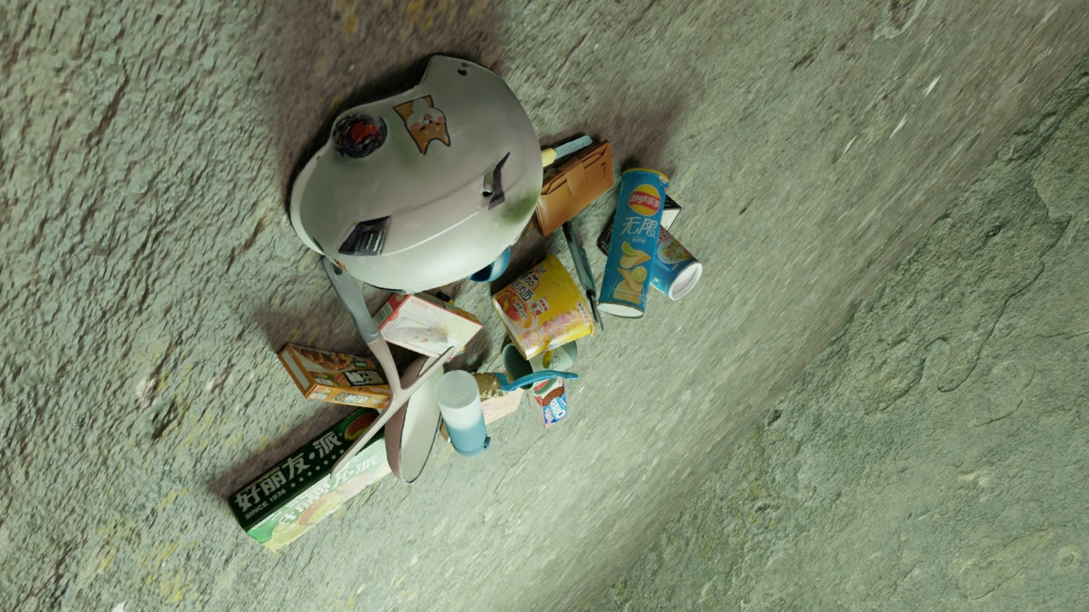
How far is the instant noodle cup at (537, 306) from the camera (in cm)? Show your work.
Edges: (546, 255), (592, 334)
Actual span across the view ≈ 13.6 cm
Span in pixels = √((592 - 546)² + (334 - 255)²) = 91 px
Focal length ≈ 780 px
Distance = focal length · actual span / span in pixels = 780 · 13.6 / 91 = 116.6 cm
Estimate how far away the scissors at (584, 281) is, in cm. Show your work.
Edges: (567, 220), (603, 329)
Actual span across the view ≈ 16.9 cm
Span in pixels = √((603 - 567)² + (329 - 220)²) = 115 px
Distance = focal length · actual span / span in pixels = 780 · 16.9 / 115 = 114.6 cm
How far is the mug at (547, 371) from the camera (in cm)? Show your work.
Edges: (498, 378), (578, 375)
Actual span across the view ≈ 13.3 cm
Span in pixels = √((578 - 498)² + (378 - 375)²) = 80 px
Distance = focal length · actual span / span in pixels = 780 · 13.3 / 80 = 129.7 cm
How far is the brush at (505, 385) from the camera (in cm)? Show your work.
Edges: (479, 395), (577, 373)
Actual span across the view ≈ 15.3 cm
Span in pixels = √((577 - 479)² + (395 - 373)²) = 100 px
Distance = focal length · actual span / span in pixels = 780 · 15.3 / 100 = 119.3 cm
